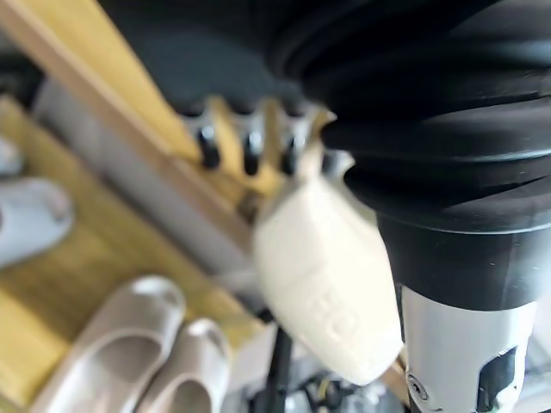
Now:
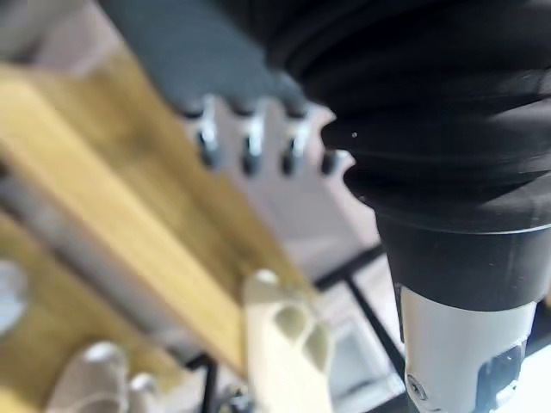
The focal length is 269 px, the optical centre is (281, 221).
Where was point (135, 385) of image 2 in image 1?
[193, 330]
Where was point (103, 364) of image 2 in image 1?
[152, 298]
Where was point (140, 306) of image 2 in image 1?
[198, 241]
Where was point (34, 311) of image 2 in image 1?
[78, 232]
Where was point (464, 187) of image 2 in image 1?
on the gripper
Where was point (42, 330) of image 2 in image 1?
[87, 256]
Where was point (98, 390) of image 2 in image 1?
[135, 324]
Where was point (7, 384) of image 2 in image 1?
[38, 308]
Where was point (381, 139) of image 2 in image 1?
on the gripper
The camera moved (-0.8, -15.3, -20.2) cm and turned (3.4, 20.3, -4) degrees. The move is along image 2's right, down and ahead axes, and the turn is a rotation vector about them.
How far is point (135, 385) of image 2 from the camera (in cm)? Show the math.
Match in image 1: (193, 330)
Lens distortion: small
Without the rotation = (193, 330) rotated by (-3.4, -20.3, 4) degrees = (52, 364)
Shift in x = 52 − 135 = -83 px
Pixels from centre = 52 − 281 = -229 px
Depth = (focal length × move right − pixels from centre × move ahead) / shift = (269 × (-0.8) − (-229) × (-20.2)) / (-83) = (-215.2 − 4625.8) / (-83) = -4841 / (-83) = 58.3 cm
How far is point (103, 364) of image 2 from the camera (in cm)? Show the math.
Match in image 1: (152, 298)
Lens distortion: small
Without the rotation = (152, 298) rotated by (-3.4, -20.3, 4) degrees = (-10, 326)
Shift in x = -10 − 103 = -113 px
Pixels from centre = -10 − 281 = -291 px
Depth = (focal length × move right − pixels from centre × move ahead) / shift = (269 × (-0.8) − (-291) × (-20.2)) / (-113) = (-215.2 − 5878.2) / (-113) = -6093.4 / (-113) = 53.9 cm
